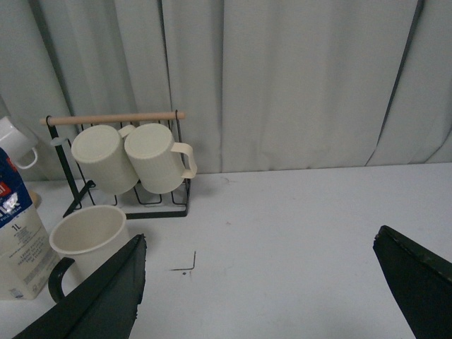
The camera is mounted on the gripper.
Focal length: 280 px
For pointing at the cup, the required shift in the wrist image is down.
To reach the cup, the hand has to go left.
Seen from the hand camera, aiming at the milk calls for a shift down.
